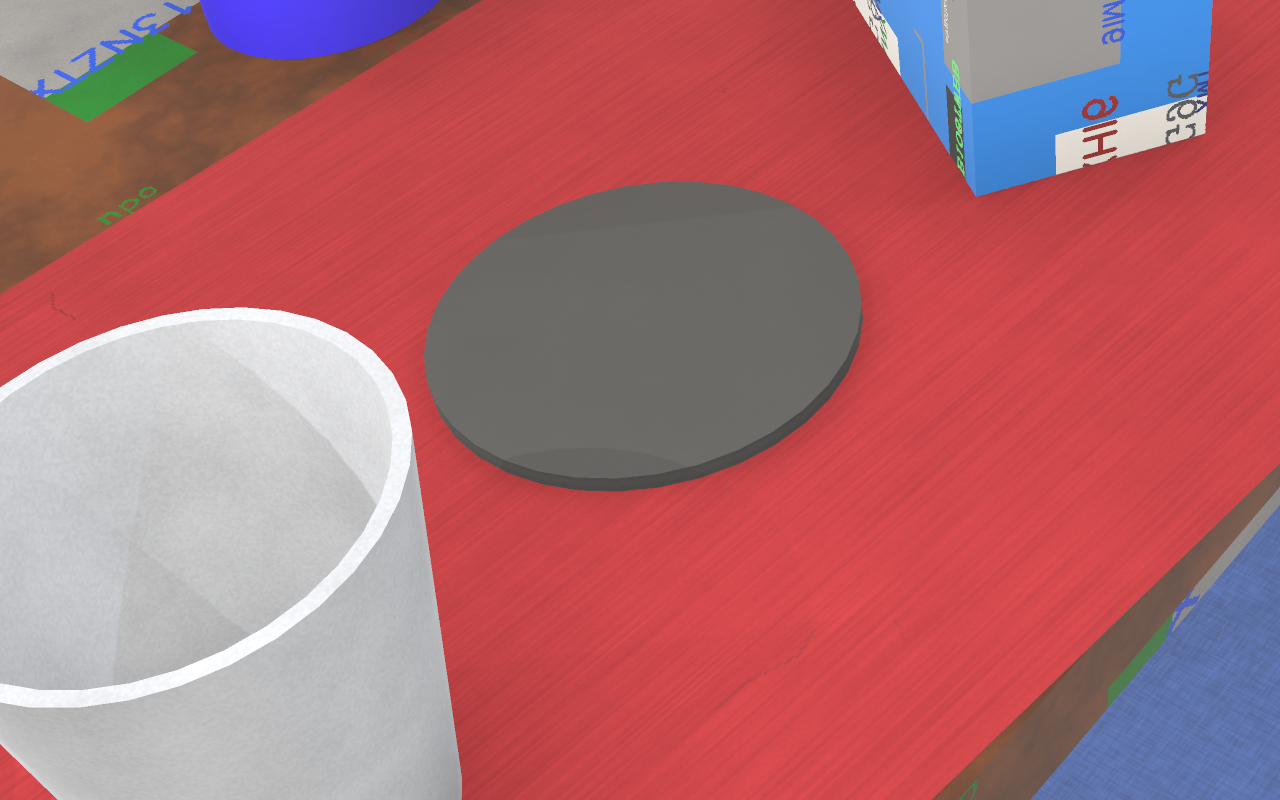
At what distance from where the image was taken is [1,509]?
306mm

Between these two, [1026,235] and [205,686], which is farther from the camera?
[1026,235]

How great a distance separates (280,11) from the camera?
20.52 inches

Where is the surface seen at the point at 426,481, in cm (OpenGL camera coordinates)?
(-4.6, -1.7, -39.9)

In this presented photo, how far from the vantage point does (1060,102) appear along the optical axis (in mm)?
424

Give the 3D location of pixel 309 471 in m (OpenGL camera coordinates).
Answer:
(-0.058, -0.012, -0.324)

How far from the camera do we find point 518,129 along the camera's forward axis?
48.9 centimetres

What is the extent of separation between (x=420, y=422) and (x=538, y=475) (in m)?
0.04

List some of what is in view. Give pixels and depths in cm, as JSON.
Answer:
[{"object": "coaster", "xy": [644, 336], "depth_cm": 41.5}]

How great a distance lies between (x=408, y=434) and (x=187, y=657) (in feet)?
0.29

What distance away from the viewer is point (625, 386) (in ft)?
1.33

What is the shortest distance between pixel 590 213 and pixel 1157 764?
3.146ft

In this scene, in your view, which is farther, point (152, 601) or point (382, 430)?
point (152, 601)

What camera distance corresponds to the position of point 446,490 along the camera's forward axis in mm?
396

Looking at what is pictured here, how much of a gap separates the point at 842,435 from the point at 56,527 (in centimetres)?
15.9

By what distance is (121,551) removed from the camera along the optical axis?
0.33m

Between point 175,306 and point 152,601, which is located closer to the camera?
point 152,601

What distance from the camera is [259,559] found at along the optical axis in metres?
0.34
